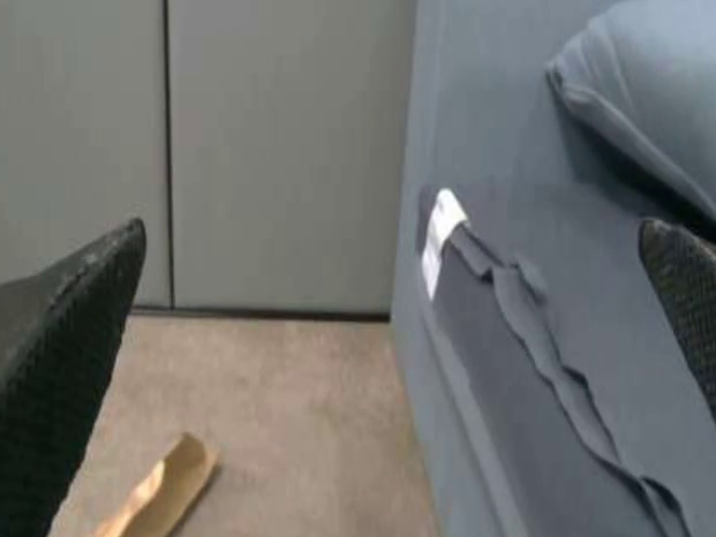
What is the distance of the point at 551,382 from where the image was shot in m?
0.410

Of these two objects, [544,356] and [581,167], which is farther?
[581,167]

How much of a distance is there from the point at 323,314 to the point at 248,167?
260 mm

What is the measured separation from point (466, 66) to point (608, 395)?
0.494m

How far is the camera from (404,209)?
925mm

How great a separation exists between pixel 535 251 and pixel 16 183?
2.696 ft

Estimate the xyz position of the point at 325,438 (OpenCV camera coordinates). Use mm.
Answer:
(-47, 183, 819)

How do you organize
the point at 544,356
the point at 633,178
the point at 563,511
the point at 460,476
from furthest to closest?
the point at 633,178 → the point at 460,476 → the point at 544,356 → the point at 563,511

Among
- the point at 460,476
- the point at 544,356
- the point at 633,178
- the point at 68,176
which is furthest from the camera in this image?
the point at 68,176

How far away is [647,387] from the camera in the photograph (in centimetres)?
37.5

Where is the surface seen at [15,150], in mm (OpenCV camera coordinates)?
(-554, -143, 885)

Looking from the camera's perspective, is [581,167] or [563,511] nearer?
[563,511]

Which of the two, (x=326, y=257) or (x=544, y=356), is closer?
(x=544, y=356)

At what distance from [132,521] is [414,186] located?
52.1 centimetres

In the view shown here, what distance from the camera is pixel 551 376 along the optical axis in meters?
0.414

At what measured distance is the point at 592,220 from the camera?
2.047ft

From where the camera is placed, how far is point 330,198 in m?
0.997

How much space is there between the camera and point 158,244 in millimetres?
982

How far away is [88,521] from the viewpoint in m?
0.659

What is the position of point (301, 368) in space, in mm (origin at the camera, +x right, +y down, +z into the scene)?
(-95, 125, 950)

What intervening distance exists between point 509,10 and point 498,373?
1.488 ft

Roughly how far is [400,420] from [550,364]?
47.0cm

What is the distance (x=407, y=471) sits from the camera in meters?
0.787
